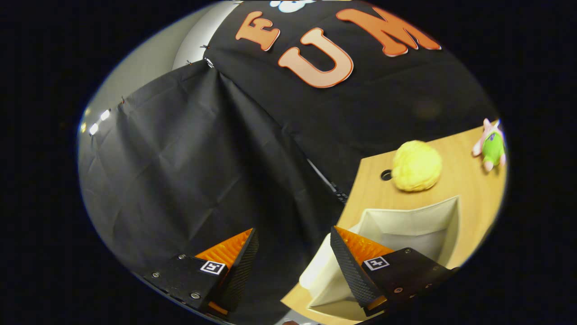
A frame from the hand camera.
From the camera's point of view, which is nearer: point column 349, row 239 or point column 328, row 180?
point column 349, row 239
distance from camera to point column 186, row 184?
about 51.4 centimeters
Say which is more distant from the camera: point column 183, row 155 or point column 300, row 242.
point column 300, row 242
